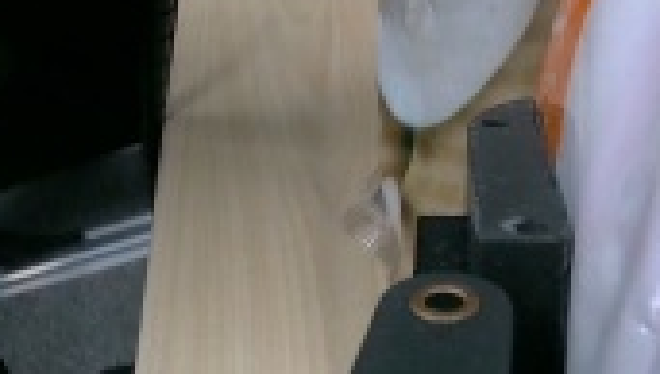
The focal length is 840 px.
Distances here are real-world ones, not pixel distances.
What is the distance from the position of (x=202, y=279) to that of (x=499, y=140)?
196 mm

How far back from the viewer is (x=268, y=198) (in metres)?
0.30

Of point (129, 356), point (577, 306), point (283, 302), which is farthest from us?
point (129, 356)

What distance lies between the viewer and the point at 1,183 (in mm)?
1053

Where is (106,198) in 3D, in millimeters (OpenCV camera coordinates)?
(-295, 12, 1192)

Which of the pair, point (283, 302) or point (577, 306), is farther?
point (283, 302)

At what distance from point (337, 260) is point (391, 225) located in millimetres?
21

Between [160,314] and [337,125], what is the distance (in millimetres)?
93

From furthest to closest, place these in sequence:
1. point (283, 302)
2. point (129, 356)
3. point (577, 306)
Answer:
point (129, 356) → point (283, 302) → point (577, 306)

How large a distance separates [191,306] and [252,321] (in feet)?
0.08

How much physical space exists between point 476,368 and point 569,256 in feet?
0.07

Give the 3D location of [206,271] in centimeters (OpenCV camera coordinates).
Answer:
(-3.9, 2.7, 28.9)

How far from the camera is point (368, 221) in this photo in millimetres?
282

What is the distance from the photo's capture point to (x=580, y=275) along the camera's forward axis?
0.08 metres

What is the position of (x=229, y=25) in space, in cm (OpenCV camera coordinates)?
(-4.5, -7.5, 39.3)

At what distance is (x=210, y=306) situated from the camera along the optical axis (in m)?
0.28

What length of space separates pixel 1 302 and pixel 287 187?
1009 millimetres

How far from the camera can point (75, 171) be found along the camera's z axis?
122.0 centimetres

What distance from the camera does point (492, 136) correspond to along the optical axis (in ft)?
0.35

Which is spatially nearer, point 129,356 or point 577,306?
point 577,306

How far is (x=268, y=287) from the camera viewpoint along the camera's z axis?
0.28 meters

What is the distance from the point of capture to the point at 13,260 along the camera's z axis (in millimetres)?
1193

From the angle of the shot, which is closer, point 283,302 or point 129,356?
point 283,302
